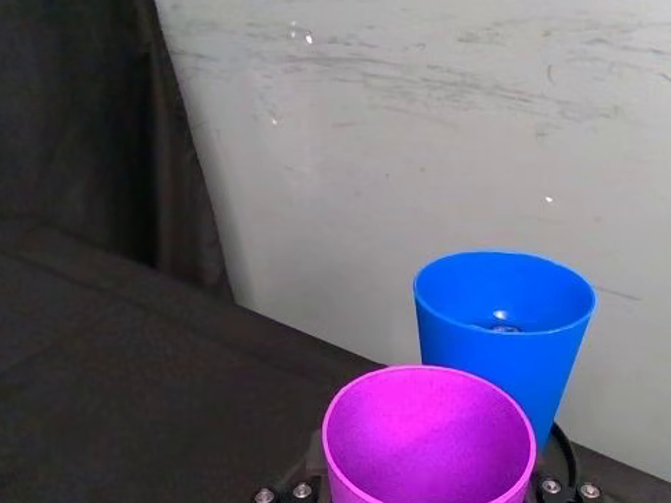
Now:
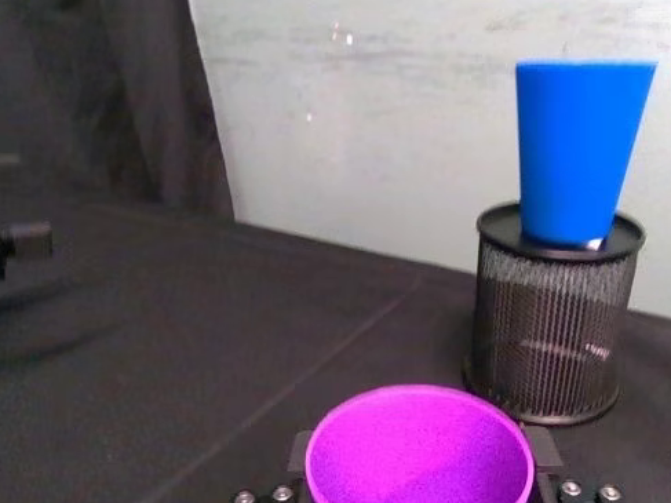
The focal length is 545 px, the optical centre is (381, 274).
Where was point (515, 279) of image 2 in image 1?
out of view
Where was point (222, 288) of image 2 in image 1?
[137, 409]
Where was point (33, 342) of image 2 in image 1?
out of view
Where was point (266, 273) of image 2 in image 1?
[191, 380]
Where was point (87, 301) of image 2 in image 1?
out of view
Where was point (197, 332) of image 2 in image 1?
[94, 493]
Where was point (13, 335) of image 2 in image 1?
out of view
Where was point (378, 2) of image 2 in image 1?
out of view
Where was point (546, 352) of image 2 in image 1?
out of view
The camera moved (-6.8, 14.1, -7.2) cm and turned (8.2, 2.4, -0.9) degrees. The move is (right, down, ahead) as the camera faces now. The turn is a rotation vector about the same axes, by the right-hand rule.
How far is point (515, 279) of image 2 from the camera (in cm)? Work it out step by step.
In image 1: out of view, so can't triangulate
Depth ≈ 26.6 cm
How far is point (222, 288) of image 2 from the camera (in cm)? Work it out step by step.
In image 1: (137, 409)
Lens distortion: small
With the camera's turn undone = (137, 409) rotated by (-8.2, -2.4, 0.9) degrees = (94, 495)
Parallax in y = 495 - 288 = 207 px
Pixels from centre = 495 - 274 = 221 px
Depth = (focal length * move down - pixels from centre * move ahead) / parallax = (545 * 14.1 - 221 * (-7.2)) / 207 = (7684.5 - (-1591.2)) / 207 = 9275.7 / 207 = 44.8 cm
